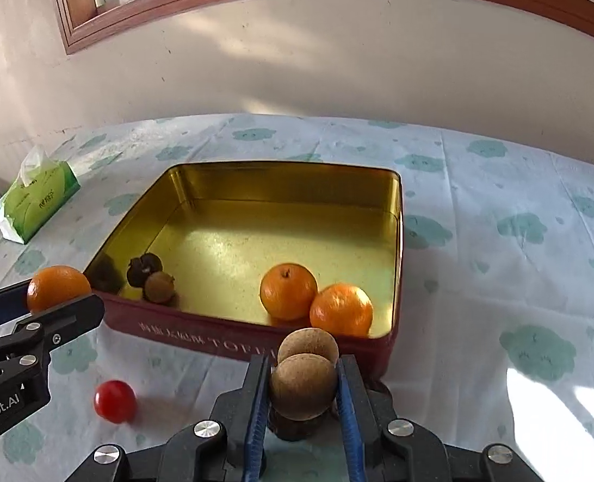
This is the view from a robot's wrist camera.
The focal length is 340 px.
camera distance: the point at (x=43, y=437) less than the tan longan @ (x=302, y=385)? No
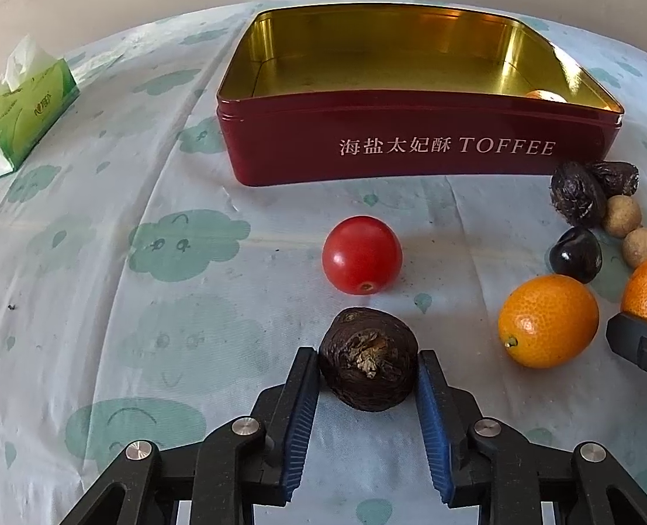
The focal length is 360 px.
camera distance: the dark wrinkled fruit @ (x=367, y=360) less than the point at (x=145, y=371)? Yes
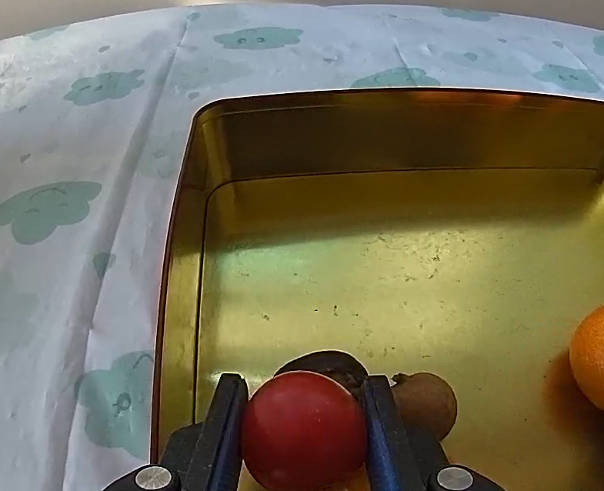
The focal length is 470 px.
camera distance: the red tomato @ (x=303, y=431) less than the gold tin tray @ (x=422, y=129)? Yes
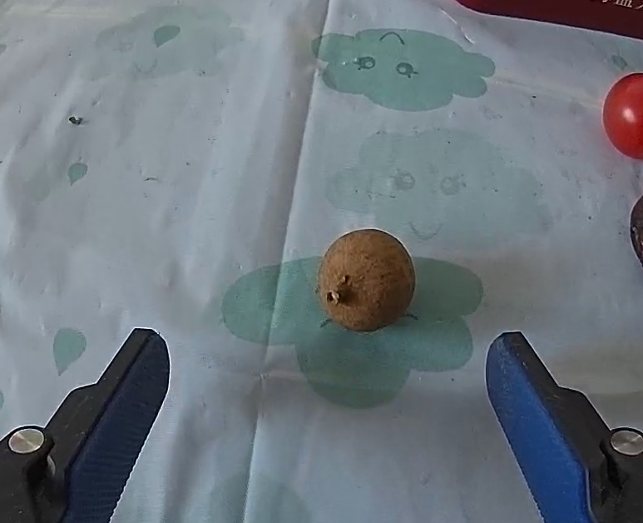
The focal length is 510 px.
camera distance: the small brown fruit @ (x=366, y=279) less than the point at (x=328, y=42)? Yes
